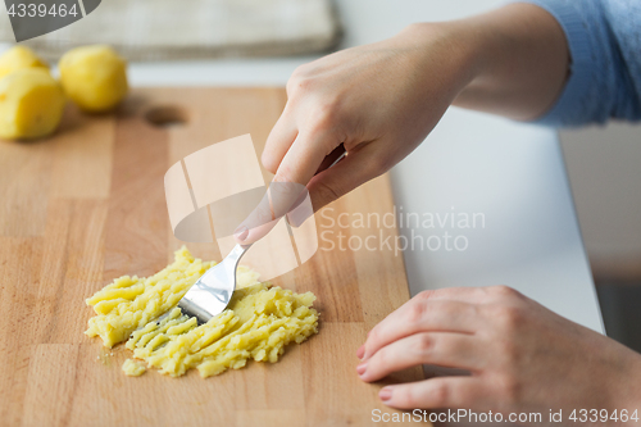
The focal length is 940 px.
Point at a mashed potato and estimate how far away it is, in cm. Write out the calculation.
Pixel: (183, 335)
Opposite edges: (91, 319), (317, 325)
Span in the image = √((317 - 91)² + (325 - 319)²) = 226 px
Physical span ≈ 13.4 cm
Depth = focal length × physical span / span in the image = 940 × 13.4 / 226 = 55.7 cm
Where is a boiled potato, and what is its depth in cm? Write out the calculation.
Pixel: (94, 77)
Opposite edges: (64, 54), (121, 99)
Span in the image = √((121 - 64)² + (99 - 54)²) = 73 px
Physical span ≈ 5.4 cm
Depth = focal length × physical span / span in the image = 940 × 5.4 / 73 = 69.5 cm
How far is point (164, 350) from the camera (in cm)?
54.4
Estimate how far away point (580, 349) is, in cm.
51.8
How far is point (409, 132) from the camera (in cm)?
56.7
